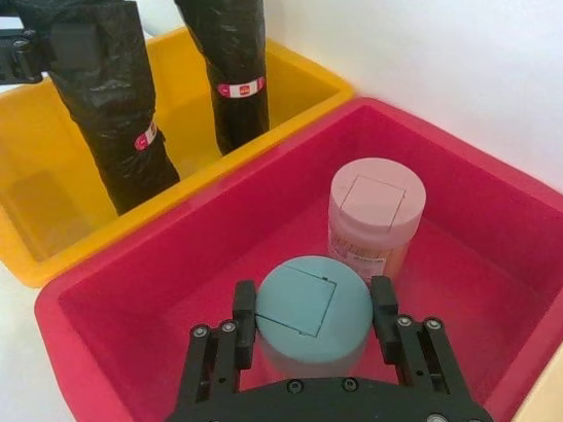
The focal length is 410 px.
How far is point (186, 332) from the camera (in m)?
0.241
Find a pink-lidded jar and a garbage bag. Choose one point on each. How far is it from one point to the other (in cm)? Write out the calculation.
Pink-lidded jar: at (377, 194), depth ≈ 20.8 cm
Garbage bag: at (89, 31), depth ≈ 18.6 cm
Gap across the image ≈ 15.7 cm
Depth gap = 20.8 − 18.6 = 2.2 cm
Straight-line distance = √(gap across the image² + depth gap²) = √(15.7² + 2.2²) = 15.9 cm
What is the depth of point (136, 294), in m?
0.220
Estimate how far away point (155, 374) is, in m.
0.218
